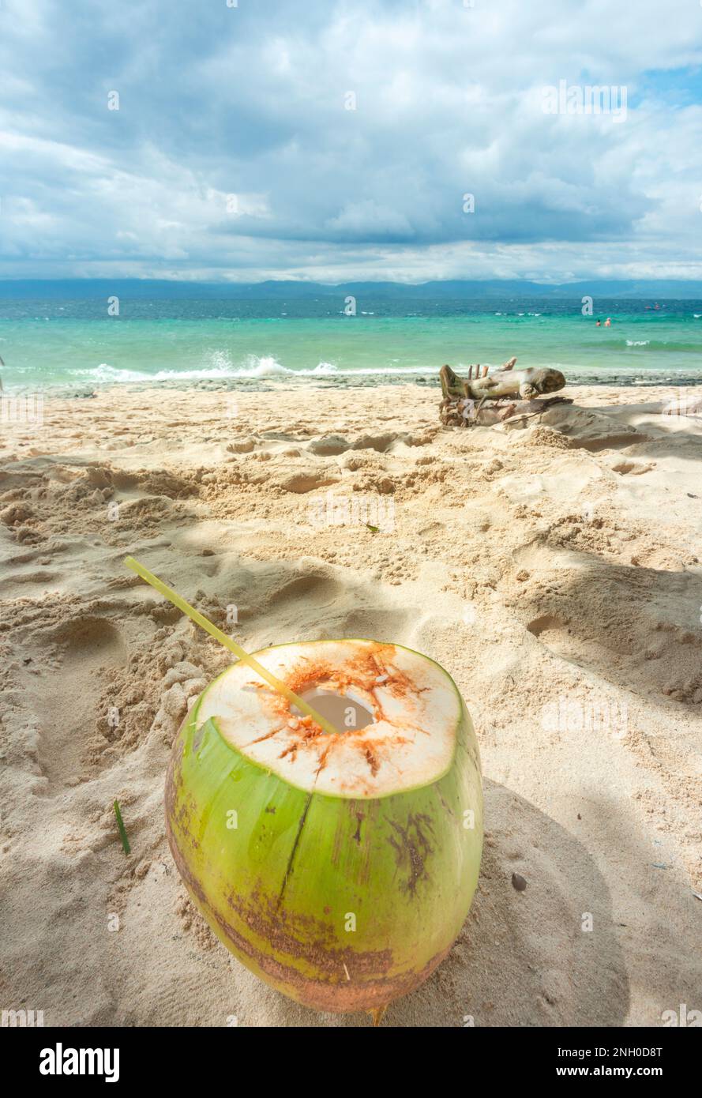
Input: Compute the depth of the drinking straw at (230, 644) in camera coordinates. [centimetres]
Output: Around 38.6 centimetres.
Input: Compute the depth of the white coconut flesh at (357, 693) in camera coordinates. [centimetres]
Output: Around 40.4 centimetres.
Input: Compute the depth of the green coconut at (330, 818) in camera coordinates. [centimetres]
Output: Around 33.2 centimetres.
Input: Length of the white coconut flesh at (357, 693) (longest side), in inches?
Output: My estimate is 5.8 inches.
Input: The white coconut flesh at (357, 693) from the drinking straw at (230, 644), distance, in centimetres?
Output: roughly 8.2 centimetres
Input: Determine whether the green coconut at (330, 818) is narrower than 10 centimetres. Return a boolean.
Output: False
